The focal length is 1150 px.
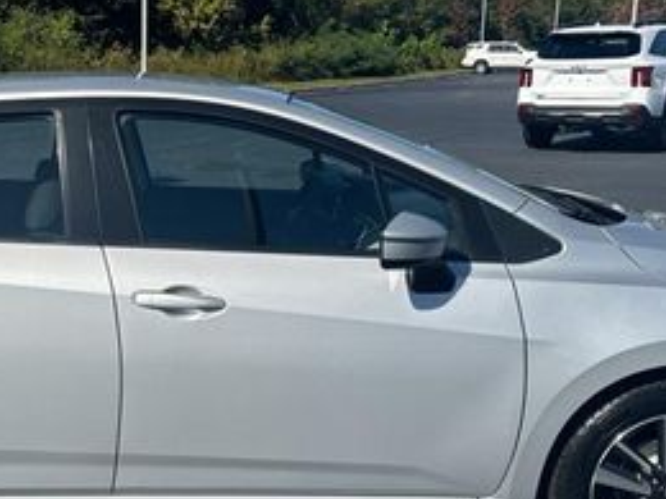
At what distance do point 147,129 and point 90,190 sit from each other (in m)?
0.30

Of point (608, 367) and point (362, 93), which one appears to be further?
point (362, 93)

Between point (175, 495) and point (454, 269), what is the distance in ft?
3.57

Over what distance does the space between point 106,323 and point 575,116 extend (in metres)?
14.9

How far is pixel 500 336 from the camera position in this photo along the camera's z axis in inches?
139

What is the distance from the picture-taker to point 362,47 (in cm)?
4945

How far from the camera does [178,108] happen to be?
359 centimetres

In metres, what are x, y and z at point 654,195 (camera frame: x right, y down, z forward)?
(3.42, -0.58, 13.22)

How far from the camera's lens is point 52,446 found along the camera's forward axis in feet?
11.1

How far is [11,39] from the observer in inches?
1169

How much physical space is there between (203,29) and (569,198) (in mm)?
37540

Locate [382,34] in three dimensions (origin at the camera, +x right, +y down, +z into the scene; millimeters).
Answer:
(2197, -10012, 54938)

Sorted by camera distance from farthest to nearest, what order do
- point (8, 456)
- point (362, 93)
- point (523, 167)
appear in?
point (362, 93) > point (523, 167) > point (8, 456)

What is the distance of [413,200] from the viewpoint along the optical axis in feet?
11.9

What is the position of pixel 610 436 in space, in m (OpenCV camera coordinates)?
(0.83, 0.57, 3.67)

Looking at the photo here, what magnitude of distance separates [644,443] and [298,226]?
1252mm

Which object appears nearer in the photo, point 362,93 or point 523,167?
point 523,167

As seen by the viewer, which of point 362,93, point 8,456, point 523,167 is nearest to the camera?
point 8,456

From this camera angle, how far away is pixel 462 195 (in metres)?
3.64

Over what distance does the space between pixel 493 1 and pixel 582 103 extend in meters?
65.0

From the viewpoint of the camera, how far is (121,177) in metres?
3.48

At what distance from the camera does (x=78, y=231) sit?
11.1ft
